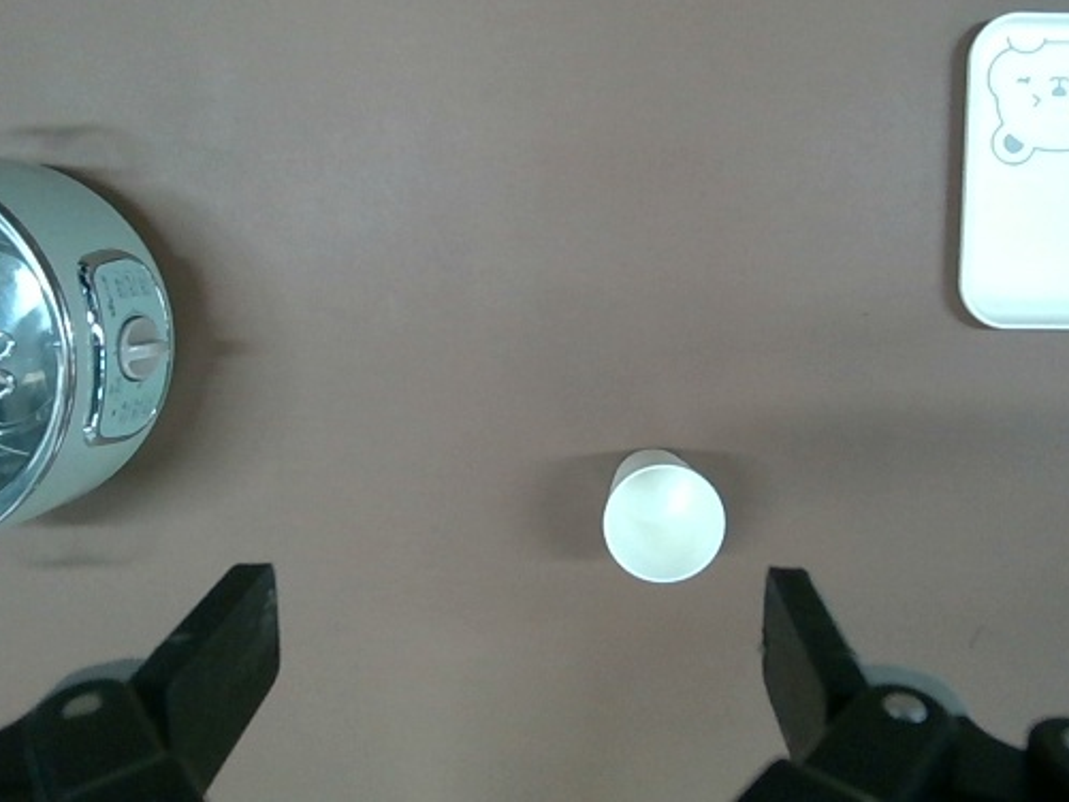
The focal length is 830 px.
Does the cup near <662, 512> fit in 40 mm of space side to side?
no
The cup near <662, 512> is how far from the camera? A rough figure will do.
It's roughly 0.52 m from the lens.
